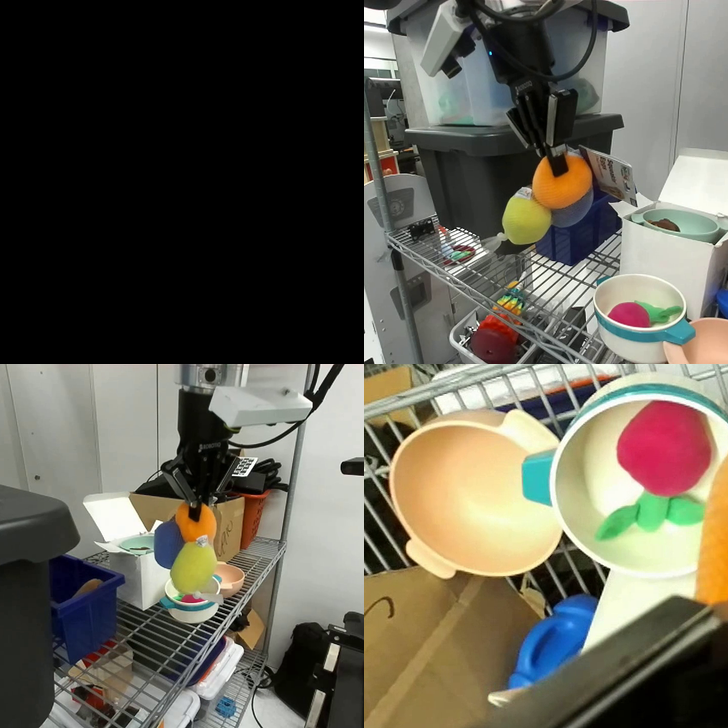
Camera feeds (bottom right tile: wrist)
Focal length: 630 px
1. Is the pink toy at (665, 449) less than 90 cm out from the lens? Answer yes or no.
Yes
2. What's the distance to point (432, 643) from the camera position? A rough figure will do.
Approx. 46 cm
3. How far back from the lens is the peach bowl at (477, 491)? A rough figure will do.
Approx. 49 cm
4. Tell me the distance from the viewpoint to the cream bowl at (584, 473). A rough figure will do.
Approx. 42 cm
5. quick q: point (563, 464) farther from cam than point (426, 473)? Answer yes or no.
No
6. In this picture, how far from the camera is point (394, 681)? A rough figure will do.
Approx. 44 cm
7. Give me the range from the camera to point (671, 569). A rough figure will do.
Approx. 41 cm
